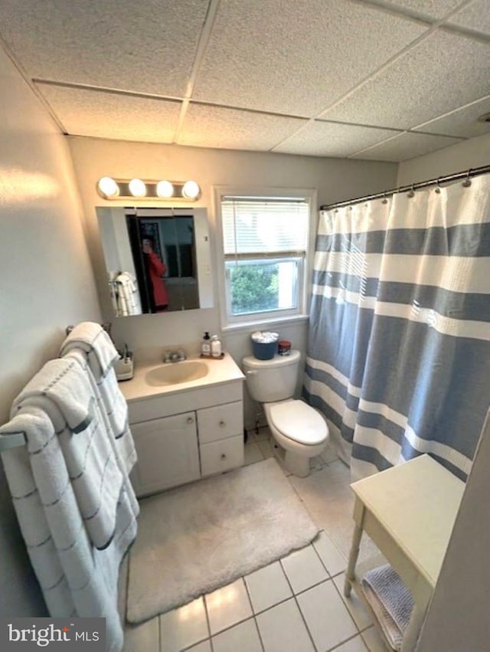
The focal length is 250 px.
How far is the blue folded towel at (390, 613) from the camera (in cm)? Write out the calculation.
Edges: (364, 574), (400, 648)
Physical span ≈ 33.3 cm
Span in pixels = sqrt((400 - 364)^2 + (648 - 574)^2) = 82 px
Distance = focal length * physical span / span in pixels = 250 * 33.3 / 82 = 101.5 cm
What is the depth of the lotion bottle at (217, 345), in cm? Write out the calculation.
Edges: (215, 334), (216, 358)
Physical span ≈ 16.9 cm
Span in pixels = sqrt((216 - 215)^2 + (358 - 334)^2) = 24 px
Distance = focal length * physical span / span in pixels = 250 * 16.9 / 24 = 176.0 cm
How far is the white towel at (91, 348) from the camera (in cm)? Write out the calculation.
Edges: (68, 331), (117, 360)
Physical span ≈ 21.1 cm
Span in pixels = sqrt((117 - 68)^2 + (360 - 331)^2) = 57 px
Distance = focal length * physical span / span in pixels = 250 * 21.1 / 57 = 92.5 cm
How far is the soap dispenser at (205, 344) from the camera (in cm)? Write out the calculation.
Edges: (206, 331), (206, 357)
Physical span ≈ 19.0 cm
Span in pixels = 357 - 331 = 26 px
Distance = focal length * physical span / span in pixels = 250 * 19.0 / 26 = 182.7 cm
